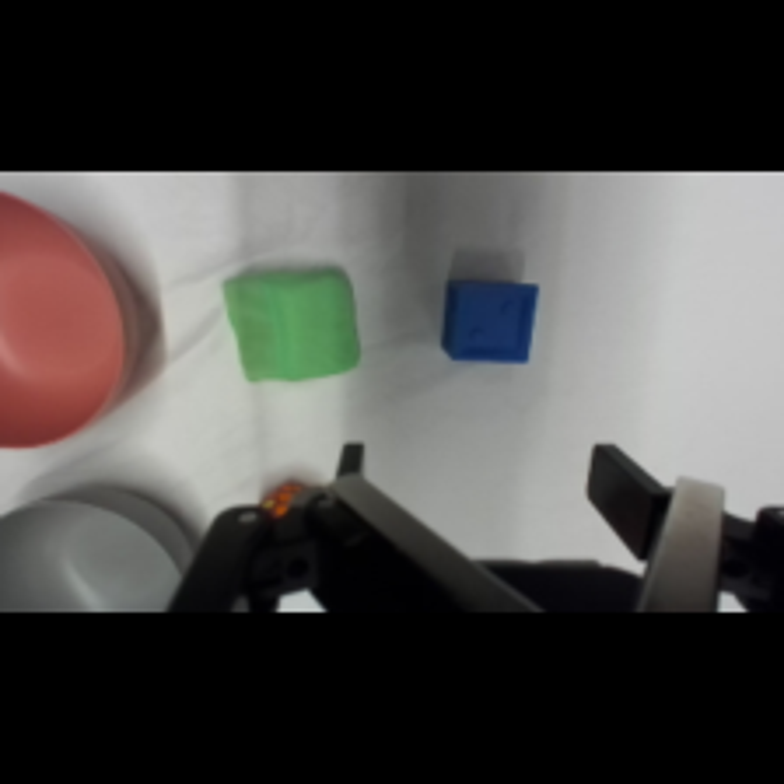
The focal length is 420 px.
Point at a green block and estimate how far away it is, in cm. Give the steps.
Pixel: (288, 323)
Opposite edges: (235, 331), (354, 320)
Apparent size = √((354 - 235)² + (331 - 320)²) = 120 px
Actual size ≈ 9.2 cm
Depth = focal length · actual size / apparent size = 420 · 9.2 / 120 = 32.2 cm
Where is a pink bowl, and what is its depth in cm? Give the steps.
Pixel: (68, 320)
Opposite edges: (68, 229), (68, 435)
Apparent size = 435 - 229 = 206 px
Actual size ≈ 15.1 cm
Depth = focal length · actual size / apparent size = 420 · 15.1 / 206 = 30.8 cm
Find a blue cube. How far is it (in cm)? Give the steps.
Pixel: (484, 323)
Opposite edges: (488, 358), (492, 285)
Apparent size = √((492 - 488)² + (358 - 285)²) = 73 px
Actual size ≈ 5.0 cm
Depth = focal length · actual size / apparent size = 420 · 5.0 / 73 = 28.8 cm
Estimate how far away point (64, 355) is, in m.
0.34
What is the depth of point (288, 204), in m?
0.32
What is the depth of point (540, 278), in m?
0.34
